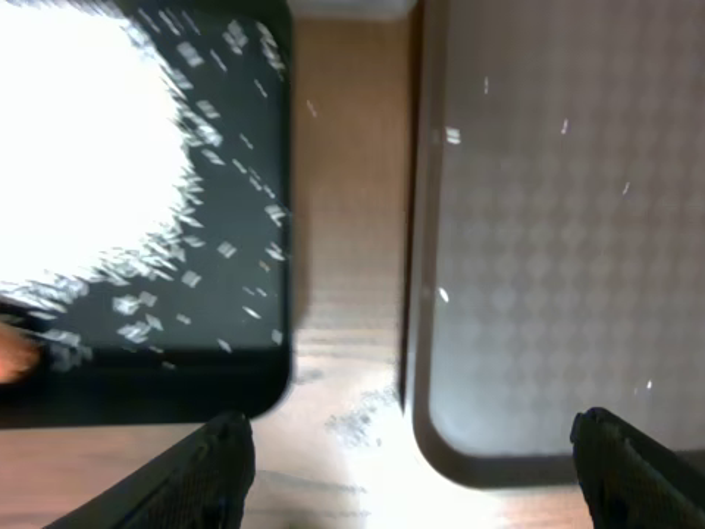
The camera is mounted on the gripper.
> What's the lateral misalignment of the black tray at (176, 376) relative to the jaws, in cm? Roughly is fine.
left: 12 cm
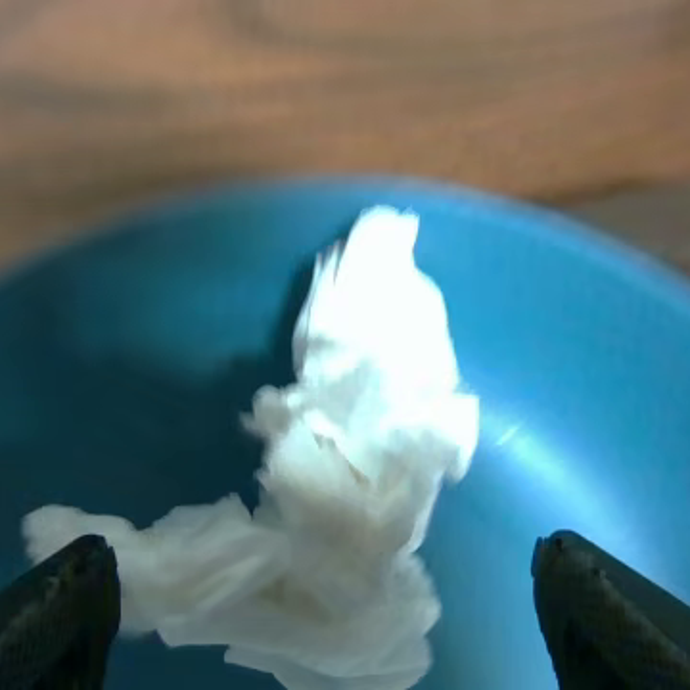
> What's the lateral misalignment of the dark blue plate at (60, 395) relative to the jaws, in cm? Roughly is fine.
left: 5 cm
